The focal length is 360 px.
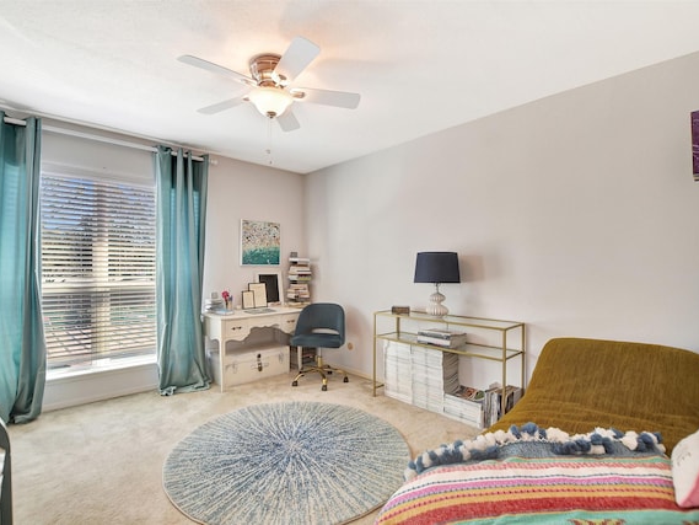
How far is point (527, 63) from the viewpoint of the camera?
222cm

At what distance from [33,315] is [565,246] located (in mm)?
4128

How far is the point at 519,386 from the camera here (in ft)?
9.26

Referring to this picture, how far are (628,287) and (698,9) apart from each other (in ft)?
4.85

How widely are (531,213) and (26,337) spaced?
4061 mm

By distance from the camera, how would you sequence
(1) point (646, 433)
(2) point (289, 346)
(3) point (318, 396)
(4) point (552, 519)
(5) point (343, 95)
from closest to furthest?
(4) point (552, 519)
(1) point (646, 433)
(5) point (343, 95)
(3) point (318, 396)
(2) point (289, 346)

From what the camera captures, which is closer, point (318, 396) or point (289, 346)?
point (318, 396)

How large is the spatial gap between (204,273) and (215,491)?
8.03ft

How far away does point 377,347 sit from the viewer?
3896 mm

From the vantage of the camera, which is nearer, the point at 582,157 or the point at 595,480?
the point at 595,480

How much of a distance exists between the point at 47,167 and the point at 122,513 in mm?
2836

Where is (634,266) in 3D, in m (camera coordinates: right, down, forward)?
(1.78, 0.02, 2.32)

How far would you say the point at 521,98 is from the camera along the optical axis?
2.70 meters

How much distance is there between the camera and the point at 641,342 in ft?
7.52

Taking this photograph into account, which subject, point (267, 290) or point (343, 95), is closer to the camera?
point (343, 95)

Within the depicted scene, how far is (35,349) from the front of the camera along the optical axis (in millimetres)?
2850

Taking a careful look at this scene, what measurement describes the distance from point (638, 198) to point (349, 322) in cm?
288

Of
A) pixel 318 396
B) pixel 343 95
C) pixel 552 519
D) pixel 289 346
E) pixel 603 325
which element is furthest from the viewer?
pixel 289 346

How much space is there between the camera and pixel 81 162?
321cm

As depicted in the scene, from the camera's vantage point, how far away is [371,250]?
397cm

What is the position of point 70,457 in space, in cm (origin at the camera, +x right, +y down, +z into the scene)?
(-183, 128, 231)

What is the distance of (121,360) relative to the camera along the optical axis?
139 inches

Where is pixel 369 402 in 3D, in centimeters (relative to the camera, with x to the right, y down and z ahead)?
(18, 128, 331)
